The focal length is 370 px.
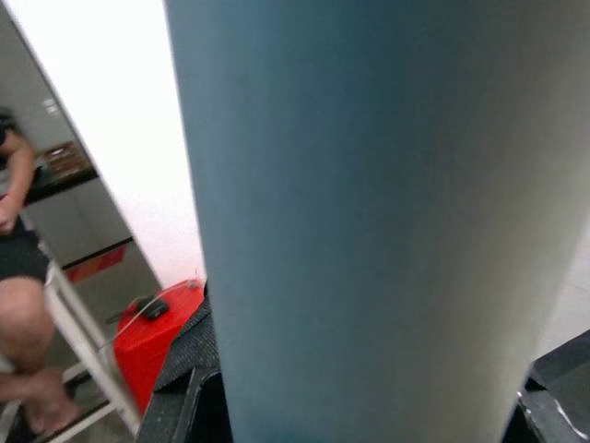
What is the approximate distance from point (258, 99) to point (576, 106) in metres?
0.035

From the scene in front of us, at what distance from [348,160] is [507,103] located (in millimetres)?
18

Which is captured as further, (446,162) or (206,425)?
(206,425)

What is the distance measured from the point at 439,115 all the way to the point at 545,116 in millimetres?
13

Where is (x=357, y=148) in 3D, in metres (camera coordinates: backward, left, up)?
(-0.040, -0.007, 0.007)

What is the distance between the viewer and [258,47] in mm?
38

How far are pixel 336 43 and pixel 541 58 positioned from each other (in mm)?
22

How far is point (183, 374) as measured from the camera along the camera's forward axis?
0.210ft

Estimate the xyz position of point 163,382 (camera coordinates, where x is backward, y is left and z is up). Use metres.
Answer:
(-0.065, 0.023, -0.029)

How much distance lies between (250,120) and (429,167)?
20 mm

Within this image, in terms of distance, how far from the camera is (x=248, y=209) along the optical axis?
46 mm

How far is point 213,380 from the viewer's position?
6.2cm

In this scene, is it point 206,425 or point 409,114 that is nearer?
point 409,114

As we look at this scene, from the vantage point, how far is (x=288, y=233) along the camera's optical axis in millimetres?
45

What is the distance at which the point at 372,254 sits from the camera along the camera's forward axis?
0.144 ft

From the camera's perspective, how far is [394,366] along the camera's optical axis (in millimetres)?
51

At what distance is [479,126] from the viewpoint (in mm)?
39

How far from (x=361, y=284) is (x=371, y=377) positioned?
16 mm

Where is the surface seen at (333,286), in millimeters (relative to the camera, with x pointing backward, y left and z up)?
(-46, -5, -9)

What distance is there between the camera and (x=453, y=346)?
5.1 cm
